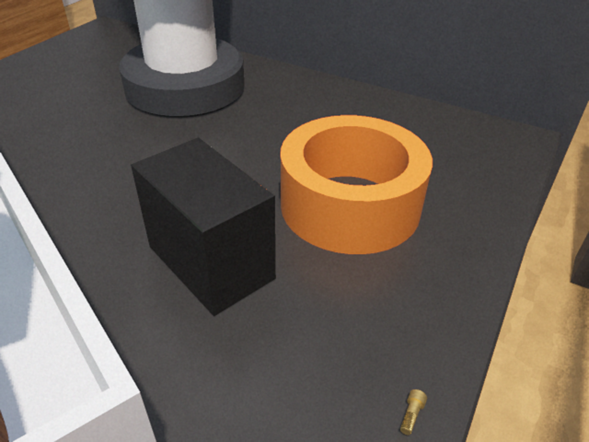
What's the camera depth reading for the block located at <208, 222> (cm)? No need to be exact.
28 cm

What is the distance between the camera and the bolt located at <413, 410> (cm)? No need to be exact.
27 cm

Looking at this photo, what's the depth of the spot at <46, 349> (cm)? No need to be exact.
30 cm

